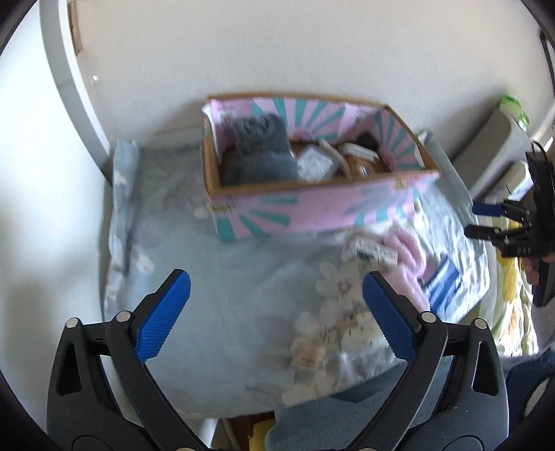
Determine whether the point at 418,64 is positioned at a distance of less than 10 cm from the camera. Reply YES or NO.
NO.
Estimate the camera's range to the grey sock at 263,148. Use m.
Maybe 0.267 m.
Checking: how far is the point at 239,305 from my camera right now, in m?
Roughly 0.248 m from the viewpoint.
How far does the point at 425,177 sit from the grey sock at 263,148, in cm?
22.6 cm or so.
